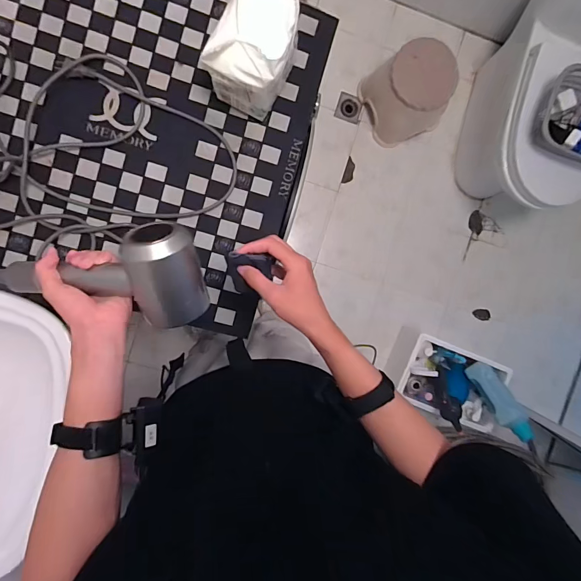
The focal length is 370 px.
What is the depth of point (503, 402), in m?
1.341
